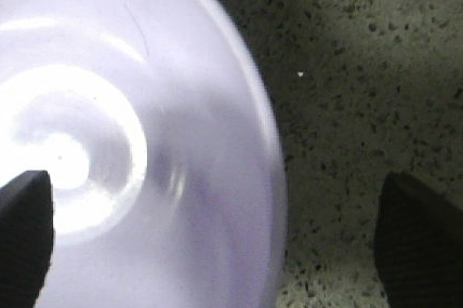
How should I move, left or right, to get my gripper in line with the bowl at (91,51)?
Left.
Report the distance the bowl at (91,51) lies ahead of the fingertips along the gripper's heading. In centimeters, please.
4.8 cm.
